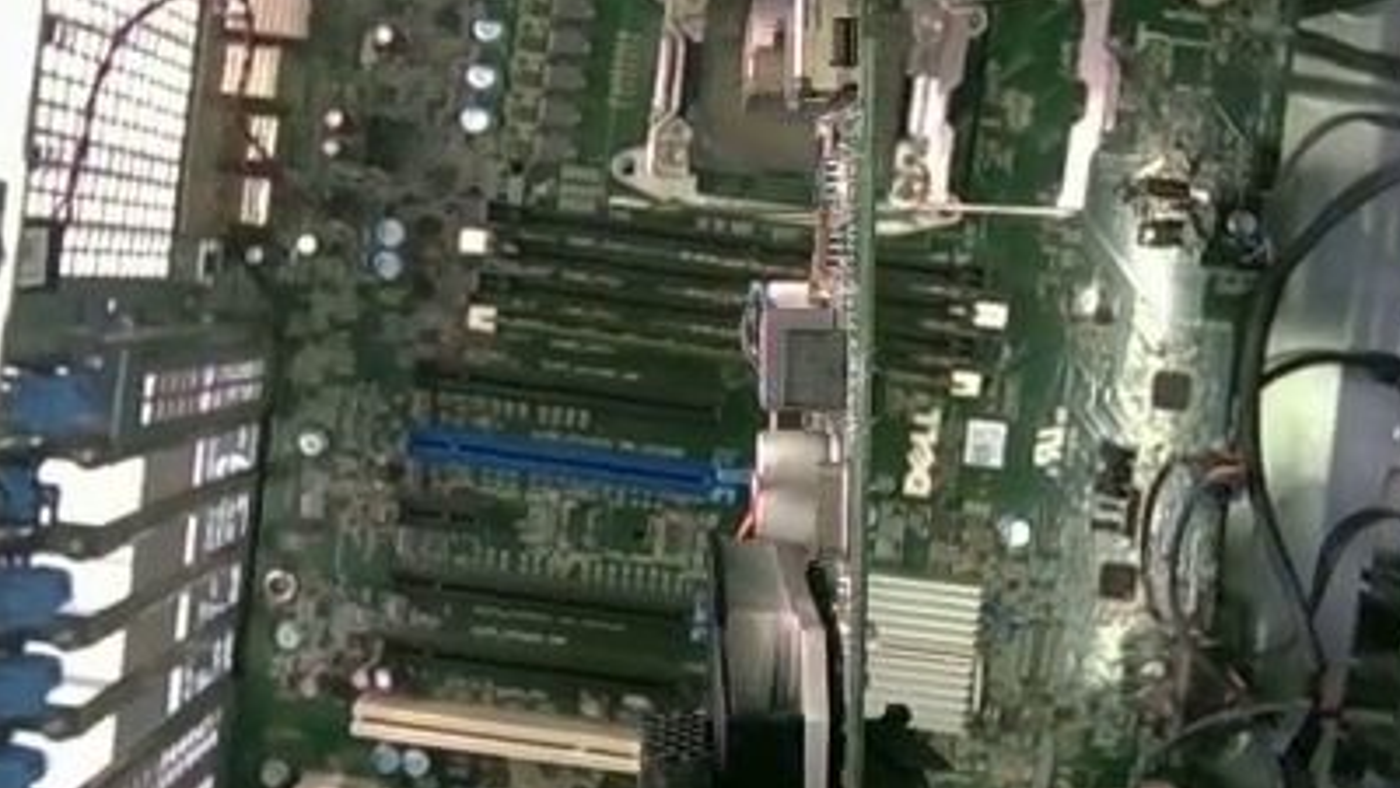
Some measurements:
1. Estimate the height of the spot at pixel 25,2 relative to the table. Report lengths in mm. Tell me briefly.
Its height is 161mm.
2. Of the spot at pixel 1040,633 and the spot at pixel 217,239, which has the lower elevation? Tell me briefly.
The spot at pixel 1040,633 is lower.
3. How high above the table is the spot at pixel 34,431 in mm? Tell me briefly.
Its height is 127mm.
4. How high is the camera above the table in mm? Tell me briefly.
The camera is at 411mm.
